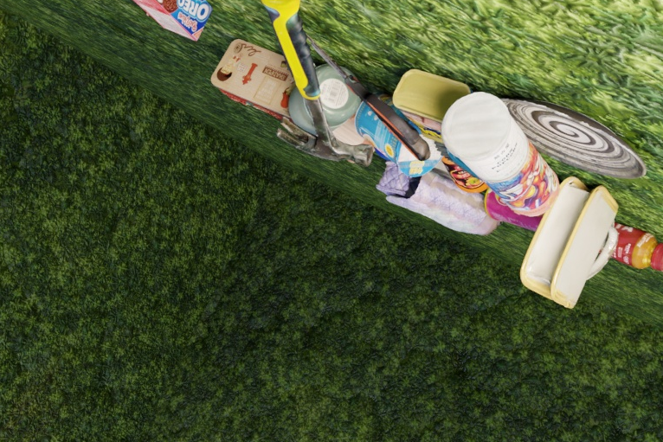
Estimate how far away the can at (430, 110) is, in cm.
91.8
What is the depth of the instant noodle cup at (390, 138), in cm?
108.7
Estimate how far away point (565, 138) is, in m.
0.821
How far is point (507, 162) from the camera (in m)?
0.827
